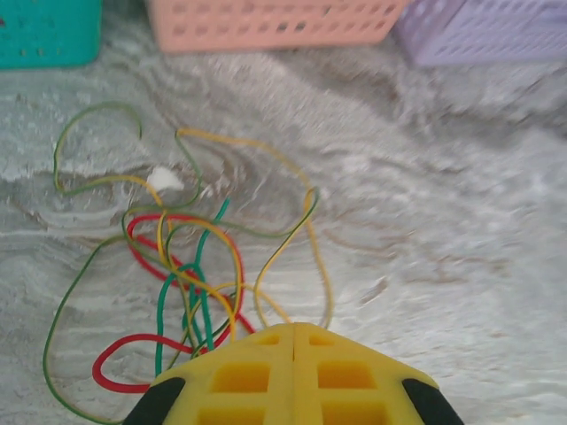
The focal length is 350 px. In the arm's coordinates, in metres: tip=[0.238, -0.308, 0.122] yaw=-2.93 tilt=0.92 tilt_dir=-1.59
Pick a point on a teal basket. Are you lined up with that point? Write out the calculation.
Teal basket: at (44, 33)
Going straight down, the gripper lands at: (237, 359)
Error right in the image ≈ -0.119 m
Error up in the image ≈ 0.159 m
Image right, in the arm's axes = (cos(yaw), sin(yaw)) = (cos(-2.93), sin(-2.93)) = (-0.978, -0.210)
Image up, in the arm's axes = (-sin(yaw), cos(yaw)) = (0.210, -0.978)
Move = error right × image right + error up × image up = -0.119 × (-0.978, -0.210) + 0.159 × (0.210, -0.978) = (0.150, -0.131) m
Target = tip + move = (0.238, -0.308) + (0.150, -0.131) = (0.388, -0.439) m
Distance to move = √(0.150² + (-0.131)²) = 0.199 m
Lined up (within 0.02 m)? 0.199 ≥ 0.02, so no
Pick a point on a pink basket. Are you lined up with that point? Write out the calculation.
Pink basket: at (188, 26)
Going straight down, the gripper lands at: (237, 359)
Error right in the image ≈ -0.048 m
Error up in the image ≈ 0.199 m
Image right, in the arm's axes = (cos(yaw), sin(yaw)) = (cos(-2.93), sin(-2.93)) = (-0.978, -0.210)
Image up, in the arm's axes = (-sin(yaw), cos(yaw)) = (0.210, -0.978)
Move = error right × image right + error up × image up = -0.048 × (-0.978, -0.210) + 0.199 × (0.210, -0.978) = (0.089, -0.185) m
Target = tip + move = (0.238, -0.308) + (0.089, -0.185) = (0.327, -0.493) m
Distance to move = √(0.089² + (-0.185)²) = 0.205 m
Lined up (within 0.02 m)? 0.205 ≥ 0.02, so no
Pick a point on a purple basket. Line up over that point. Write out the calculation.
Purple basket: at (438, 31)
Going straight down, the gripper lands at: (237, 359)
Error right in the image ≈ 0.137 m
Error up in the image ≈ 0.237 m
Image right, in the arm's axes = (cos(yaw), sin(yaw)) = (cos(-2.93), sin(-2.93)) = (-0.978, -0.210)
Image up, in the arm's axes = (-sin(yaw), cos(yaw)) = (0.210, -0.978)
Move = error right × image right + error up × image up = 0.137 × (-0.978, -0.210) + 0.237 × (0.210, -0.978) = (-0.084, -0.261) m
Target = tip + move = (0.238, -0.308) + (-0.084, -0.261) = (0.154, -0.569) m
Distance to move = √((-0.084)² + (-0.261)²) = 0.274 m
Already lined up (within 0.02 m)? 0.274 ≥ 0.02, so no
